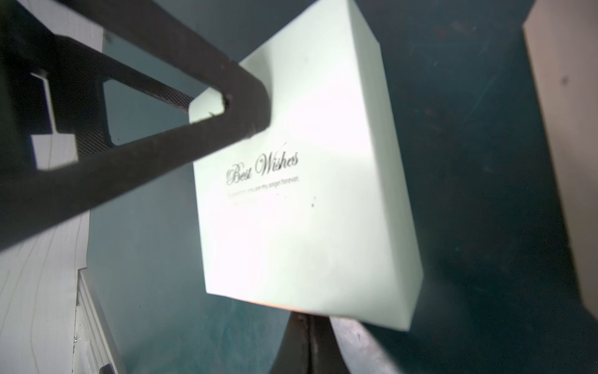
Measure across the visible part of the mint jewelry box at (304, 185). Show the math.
Physical size ≈ 9.6 cm
Edges: (288, 24), (317, 314)
Apparent size = √((317 - 288)² + (314 - 24)²) = 291 px
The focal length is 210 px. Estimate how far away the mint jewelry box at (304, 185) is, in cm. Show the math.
Depth = focal length × physical size / apparent size = 210 × 9.6 / 291 = 6.9 cm
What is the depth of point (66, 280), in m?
0.421
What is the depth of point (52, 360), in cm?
45.3
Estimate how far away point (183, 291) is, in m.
0.191
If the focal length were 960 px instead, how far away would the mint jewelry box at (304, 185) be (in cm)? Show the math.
Depth = focal length × physical size / apparent size = 960 × 9.6 / 291 = 31.7 cm
